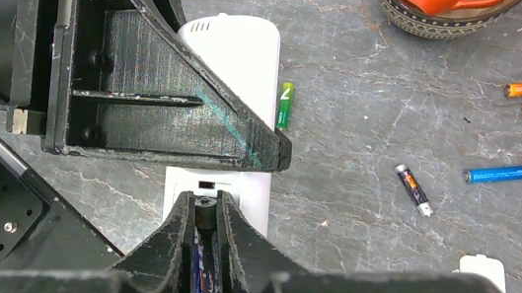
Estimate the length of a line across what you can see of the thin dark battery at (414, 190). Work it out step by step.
Actual span ≈ 4.3 cm
Edge pixels: (399, 164), (430, 215)
Span in pixels = √((430 − 399)² + (215 − 164)²) = 60 px
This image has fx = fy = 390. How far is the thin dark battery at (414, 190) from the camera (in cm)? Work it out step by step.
Distance = focal length × actual span ÷ span in pixels = 390 × 4.3 ÷ 60 = 27.9 cm
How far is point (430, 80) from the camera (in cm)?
32.2
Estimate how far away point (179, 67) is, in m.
0.147
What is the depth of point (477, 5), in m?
0.294
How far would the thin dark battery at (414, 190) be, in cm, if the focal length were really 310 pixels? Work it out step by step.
Distance = focal length × actual span ÷ span in pixels = 310 × 4.3 ÷ 60 = 22.2 cm
